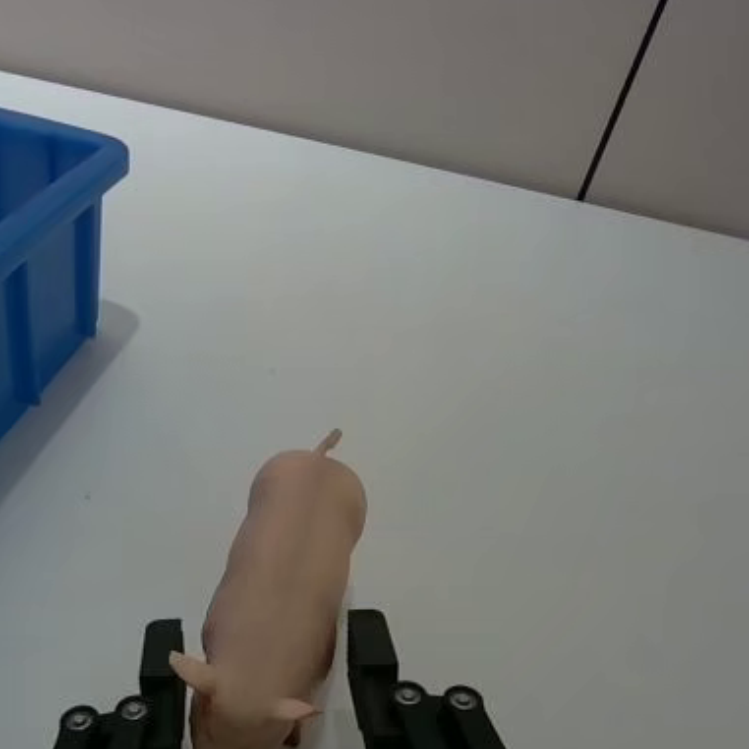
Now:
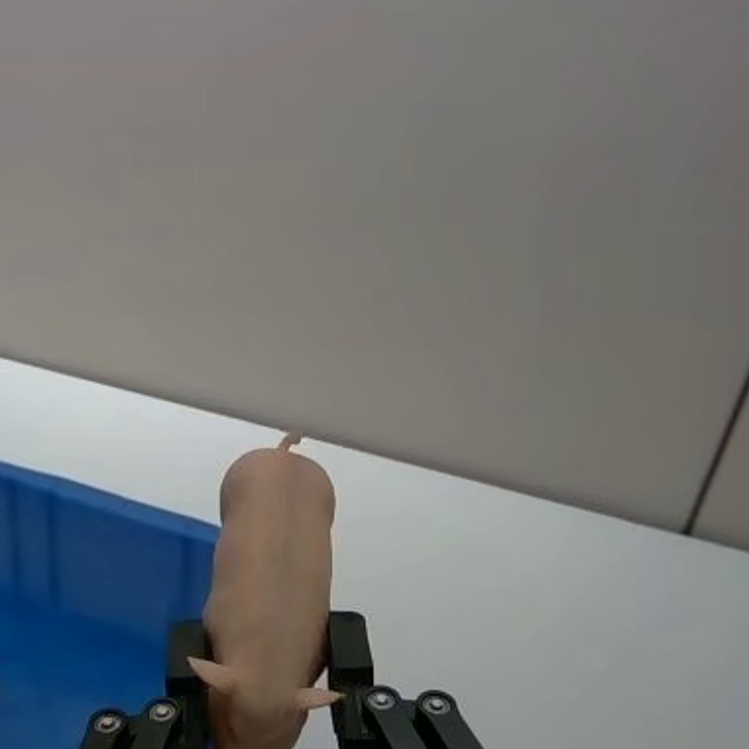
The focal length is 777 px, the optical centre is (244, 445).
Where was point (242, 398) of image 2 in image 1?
[89, 63]
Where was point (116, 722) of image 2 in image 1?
on the gripper
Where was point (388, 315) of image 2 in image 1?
out of view
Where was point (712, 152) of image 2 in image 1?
out of view
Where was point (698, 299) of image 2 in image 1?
out of view
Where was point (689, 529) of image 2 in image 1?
[582, 195]
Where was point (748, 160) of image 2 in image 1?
out of view
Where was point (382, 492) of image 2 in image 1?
[251, 157]
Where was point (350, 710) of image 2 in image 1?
on the gripper
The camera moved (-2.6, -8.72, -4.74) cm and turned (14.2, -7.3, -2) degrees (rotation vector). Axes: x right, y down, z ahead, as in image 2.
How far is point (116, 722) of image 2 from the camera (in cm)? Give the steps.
In image 1: it moves with the camera, so can't triangulate
Estimated depth ≈ 13.9 cm
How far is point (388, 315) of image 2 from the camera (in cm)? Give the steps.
In image 1: out of view, so can't triangulate
Estimated depth ≈ 55.9 cm
